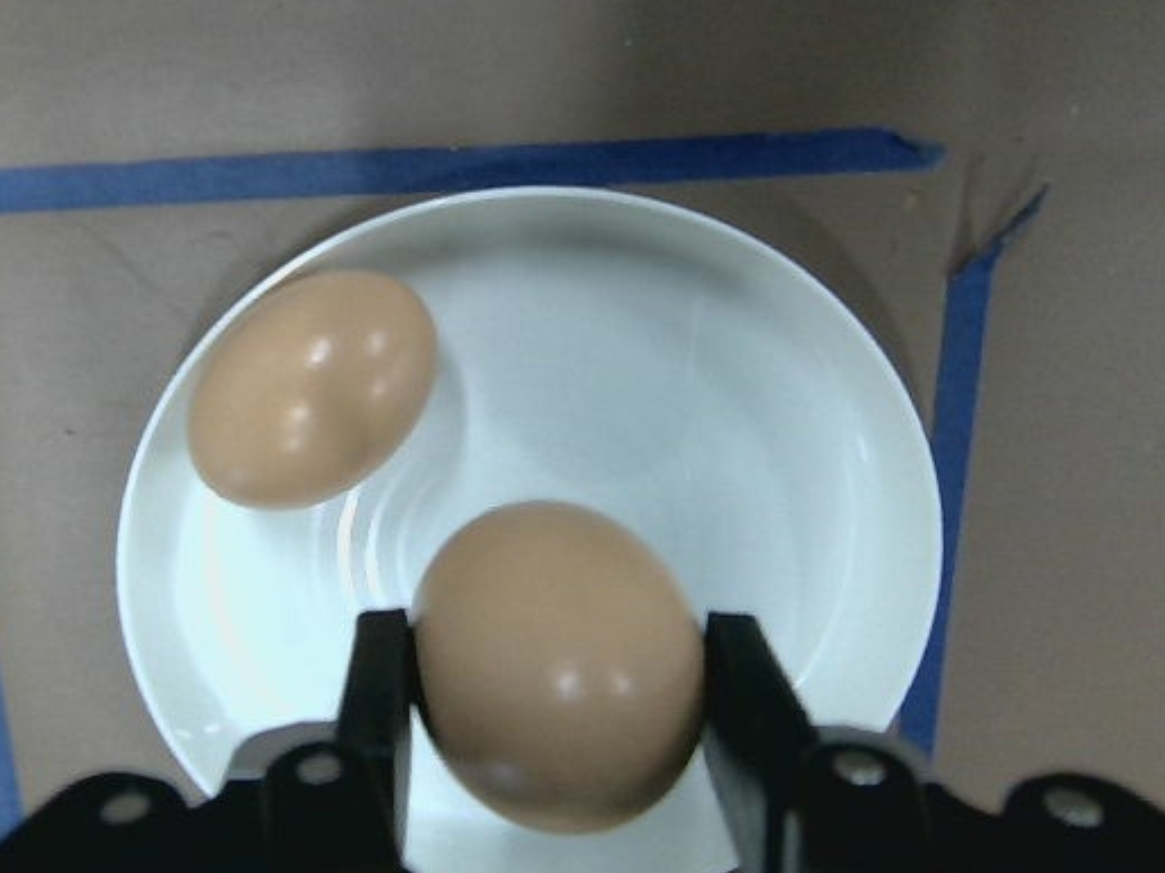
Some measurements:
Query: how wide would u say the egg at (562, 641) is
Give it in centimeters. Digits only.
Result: 3.8
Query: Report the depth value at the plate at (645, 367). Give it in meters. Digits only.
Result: 0.233
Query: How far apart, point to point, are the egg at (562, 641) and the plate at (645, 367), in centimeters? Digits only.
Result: 10.8
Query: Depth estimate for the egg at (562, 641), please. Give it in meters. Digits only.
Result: 0.134
